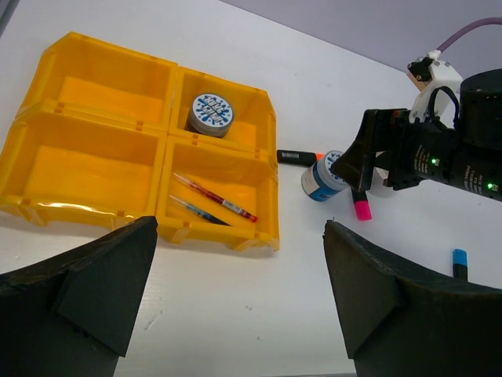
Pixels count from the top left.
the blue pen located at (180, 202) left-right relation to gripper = left
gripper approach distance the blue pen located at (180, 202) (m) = 0.180
